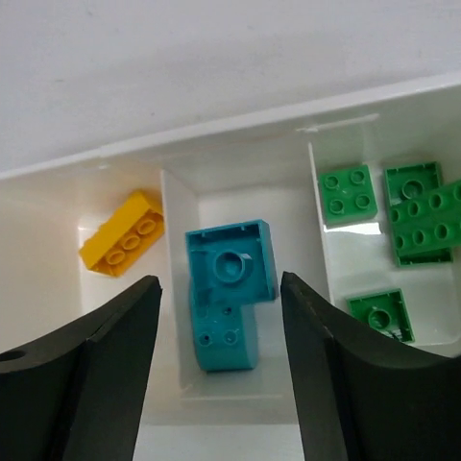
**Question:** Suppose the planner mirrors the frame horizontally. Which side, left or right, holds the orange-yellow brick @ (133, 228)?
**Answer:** right

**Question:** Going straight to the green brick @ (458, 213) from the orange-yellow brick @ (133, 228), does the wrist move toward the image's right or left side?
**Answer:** right

